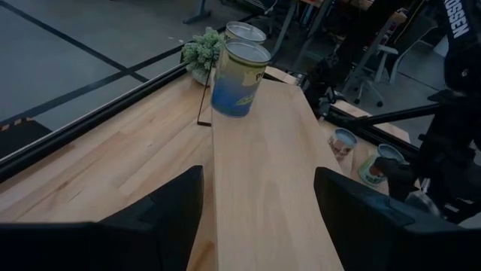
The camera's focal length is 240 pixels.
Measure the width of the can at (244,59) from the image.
approximately 6.4cm
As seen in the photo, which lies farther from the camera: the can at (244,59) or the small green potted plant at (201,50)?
the small green potted plant
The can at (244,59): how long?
approximately 11.5cm
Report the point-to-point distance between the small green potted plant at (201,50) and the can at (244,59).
approximately 32.4cm
